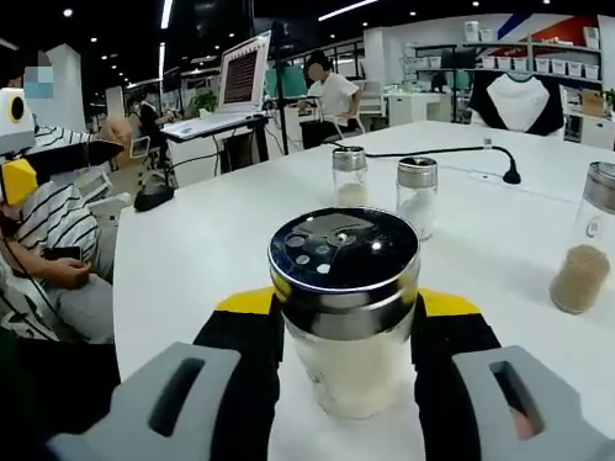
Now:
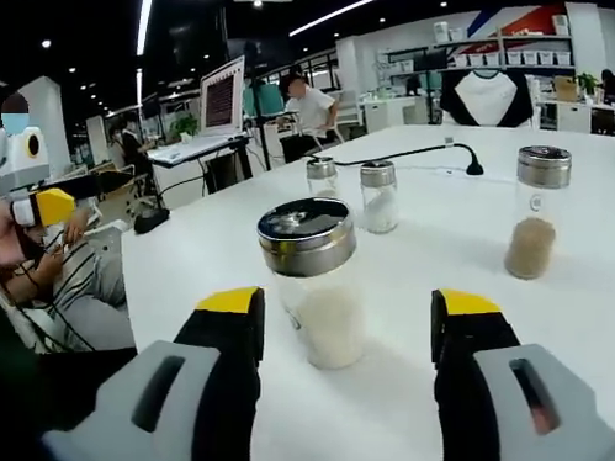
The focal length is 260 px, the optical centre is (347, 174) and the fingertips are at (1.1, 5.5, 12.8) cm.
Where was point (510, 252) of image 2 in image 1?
[559, 280]
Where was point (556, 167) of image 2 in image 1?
out of view
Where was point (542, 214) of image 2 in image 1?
[596, 241]
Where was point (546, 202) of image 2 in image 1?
[603, 229]
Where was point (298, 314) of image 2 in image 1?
[317, 368]
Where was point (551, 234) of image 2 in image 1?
[605, 266]
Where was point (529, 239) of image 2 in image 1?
[582, 269]
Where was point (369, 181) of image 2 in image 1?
[406, 180]
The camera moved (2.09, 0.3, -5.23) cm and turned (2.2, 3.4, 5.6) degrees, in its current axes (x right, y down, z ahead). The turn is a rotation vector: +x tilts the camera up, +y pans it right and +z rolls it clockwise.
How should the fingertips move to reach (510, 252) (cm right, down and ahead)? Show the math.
In image 1: (559, 280)
Lens distortion: too large to triangulate
Depth ≈ 21.6 cm
Right of the camera ≈ 16.4 cm
Down from the camera ≈ 7.8 cm
From the fingertips = (right, down, depth) - fingertips = (16.4, 7.8, 21.6) - (1.1, 5.5, 12.8) = (15.3, 2.3, 8.8) cm
Between the fingers? no
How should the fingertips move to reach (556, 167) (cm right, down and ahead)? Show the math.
In image 1: out of view, so can't triangulate
Depth ≈ 16.2 cm
Right of the camera ≈ 17.1 cm
Down from the camera ≈ -0.6 cm
From the fingertips = (right, down, depth) - fingertips = (17.1, -0.6, 16.2) - (1.1, 5.5, 12.8) = (16.0, -6.1, 3.4) cm
Between the fingers? no
